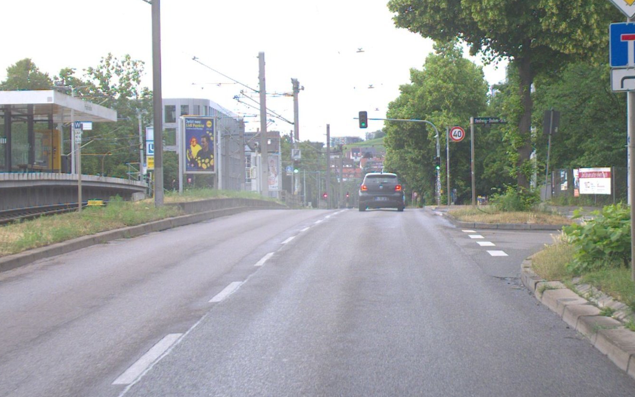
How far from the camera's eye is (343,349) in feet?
41.5

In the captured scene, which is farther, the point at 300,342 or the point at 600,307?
the point at 600,307

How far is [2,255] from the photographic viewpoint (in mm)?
22591

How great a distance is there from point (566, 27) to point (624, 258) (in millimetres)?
20029

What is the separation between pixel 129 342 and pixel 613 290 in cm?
502

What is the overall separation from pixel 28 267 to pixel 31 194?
2655 cm

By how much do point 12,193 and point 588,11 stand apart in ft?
59.2

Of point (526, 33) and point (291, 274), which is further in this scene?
point (526, 33)

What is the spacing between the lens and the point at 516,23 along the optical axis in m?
36.9

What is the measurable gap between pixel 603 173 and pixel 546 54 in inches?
1031

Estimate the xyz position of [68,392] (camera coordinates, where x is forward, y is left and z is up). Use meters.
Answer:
(10.24, 1.54, -1.20)

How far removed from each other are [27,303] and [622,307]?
20.5 feet

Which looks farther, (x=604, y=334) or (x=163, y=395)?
(x=604, y=334)

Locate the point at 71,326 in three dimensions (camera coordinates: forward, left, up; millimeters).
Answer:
(14649, 2189, -1129)

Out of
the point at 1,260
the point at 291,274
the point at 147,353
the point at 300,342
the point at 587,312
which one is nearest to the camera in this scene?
the point at 147,353

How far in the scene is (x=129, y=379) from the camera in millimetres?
10875

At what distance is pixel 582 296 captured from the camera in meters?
16.1

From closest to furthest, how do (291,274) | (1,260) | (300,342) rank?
(300,342)
(291,274)
(1,260)

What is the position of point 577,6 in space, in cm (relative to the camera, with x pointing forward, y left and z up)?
(3666, -586, 430)

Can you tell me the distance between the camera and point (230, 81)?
78388 millimetres

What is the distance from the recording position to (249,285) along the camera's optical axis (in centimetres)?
1886

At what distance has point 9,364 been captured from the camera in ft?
38.8

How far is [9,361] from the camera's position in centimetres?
1217
